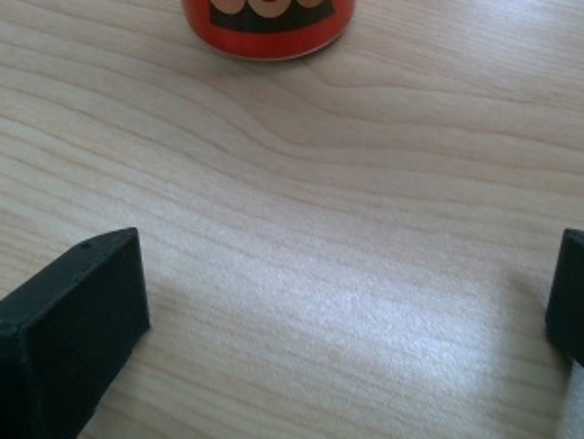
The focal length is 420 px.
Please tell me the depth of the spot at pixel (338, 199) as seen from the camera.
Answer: ~11.2 centimetres
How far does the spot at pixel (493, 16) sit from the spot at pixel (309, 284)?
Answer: ~11.5 centimetres
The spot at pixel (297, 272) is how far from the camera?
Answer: ~10.3 centimetres
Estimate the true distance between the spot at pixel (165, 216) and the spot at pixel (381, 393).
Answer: ~6.8 centimetres
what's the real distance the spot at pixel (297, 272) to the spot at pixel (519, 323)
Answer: ~5.3 centimetres
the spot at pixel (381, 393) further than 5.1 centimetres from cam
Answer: yes
